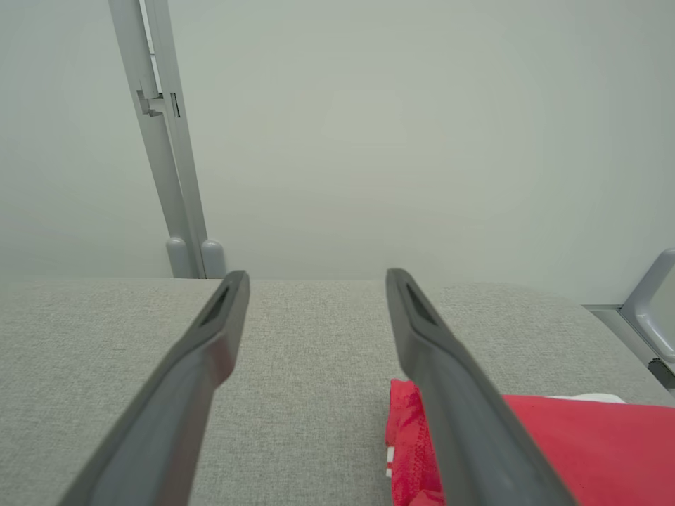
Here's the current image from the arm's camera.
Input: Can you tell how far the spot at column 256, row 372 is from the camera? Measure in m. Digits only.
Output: 0.276
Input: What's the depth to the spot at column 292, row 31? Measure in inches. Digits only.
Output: 18.1
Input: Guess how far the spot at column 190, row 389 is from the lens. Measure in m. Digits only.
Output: 0.069
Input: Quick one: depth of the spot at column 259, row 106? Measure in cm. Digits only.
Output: 51.2
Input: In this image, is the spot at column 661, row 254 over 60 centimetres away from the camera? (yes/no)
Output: yes
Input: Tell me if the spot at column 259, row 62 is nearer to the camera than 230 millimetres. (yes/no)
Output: no
